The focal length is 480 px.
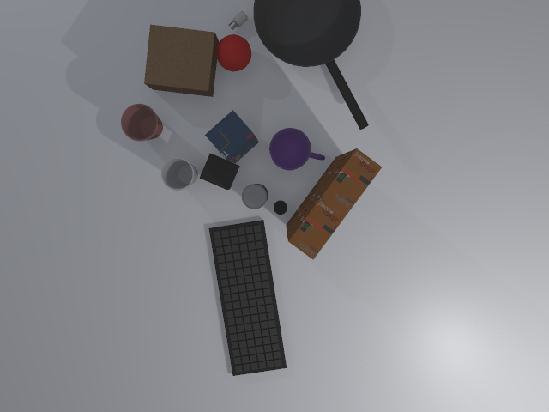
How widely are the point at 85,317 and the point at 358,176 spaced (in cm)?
75.7

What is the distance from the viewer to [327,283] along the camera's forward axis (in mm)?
1147

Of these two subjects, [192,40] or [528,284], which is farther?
[528,284]

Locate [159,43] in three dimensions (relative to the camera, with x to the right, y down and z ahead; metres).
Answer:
(-0.251, -0.354, 1.047)

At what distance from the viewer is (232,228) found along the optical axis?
1.128m

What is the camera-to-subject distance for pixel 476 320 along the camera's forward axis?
1.148 meters

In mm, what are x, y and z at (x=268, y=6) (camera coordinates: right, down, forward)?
(-15, -460, 1109)

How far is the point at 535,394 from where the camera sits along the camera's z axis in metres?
1.156

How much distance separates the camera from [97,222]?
1145 mm

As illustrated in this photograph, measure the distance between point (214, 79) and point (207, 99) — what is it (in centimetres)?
4.9

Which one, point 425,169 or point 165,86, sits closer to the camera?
point 165,86

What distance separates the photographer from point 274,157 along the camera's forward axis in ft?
3.700

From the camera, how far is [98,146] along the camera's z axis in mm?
1135

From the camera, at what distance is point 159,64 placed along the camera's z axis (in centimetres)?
105.0

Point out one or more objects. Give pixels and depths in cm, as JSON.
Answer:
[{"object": "block", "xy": [220, 172], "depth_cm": 106.7}, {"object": "cup", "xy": [178, 173], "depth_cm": 113.2}, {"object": "box", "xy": [330, 201], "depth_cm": 82.8}]

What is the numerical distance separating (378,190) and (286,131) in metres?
0.258

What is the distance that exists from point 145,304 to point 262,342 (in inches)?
11.67
